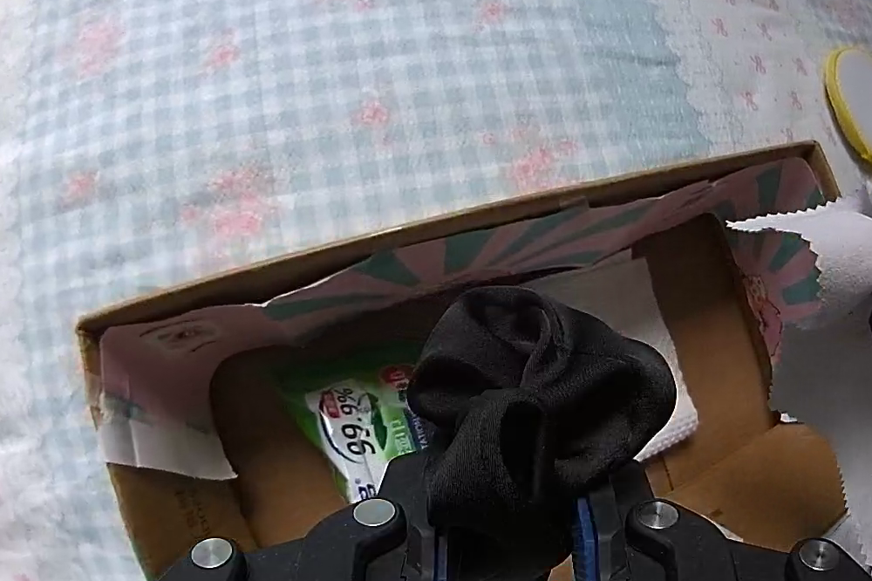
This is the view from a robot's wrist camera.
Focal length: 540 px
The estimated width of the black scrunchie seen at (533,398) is 37mm.
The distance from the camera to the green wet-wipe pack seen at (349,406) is 206mm.
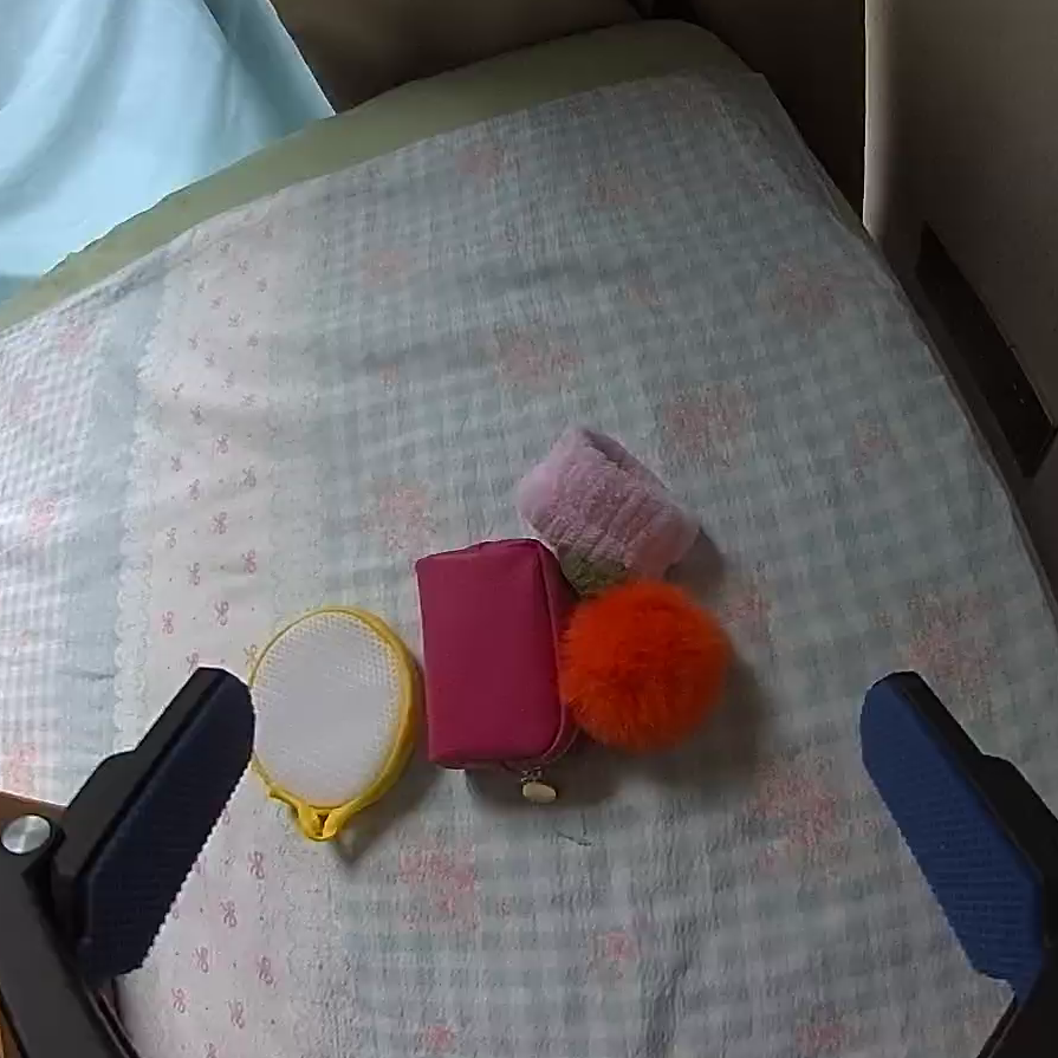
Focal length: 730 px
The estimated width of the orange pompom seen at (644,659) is 68mm.
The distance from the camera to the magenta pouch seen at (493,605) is 315mm.
